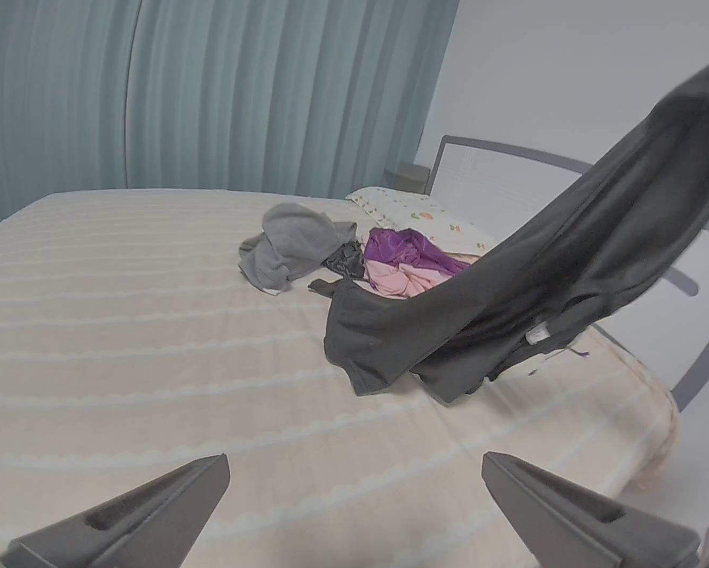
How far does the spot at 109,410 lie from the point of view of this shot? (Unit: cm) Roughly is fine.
The depth is 21 centimetres.

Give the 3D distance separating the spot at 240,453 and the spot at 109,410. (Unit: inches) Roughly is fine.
Roughly 6 inches.

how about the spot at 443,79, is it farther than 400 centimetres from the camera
No

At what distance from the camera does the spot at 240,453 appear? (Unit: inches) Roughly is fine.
Maybe 9 inches.

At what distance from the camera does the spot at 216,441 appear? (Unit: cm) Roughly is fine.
Around 22 centimetres.

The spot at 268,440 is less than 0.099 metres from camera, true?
No

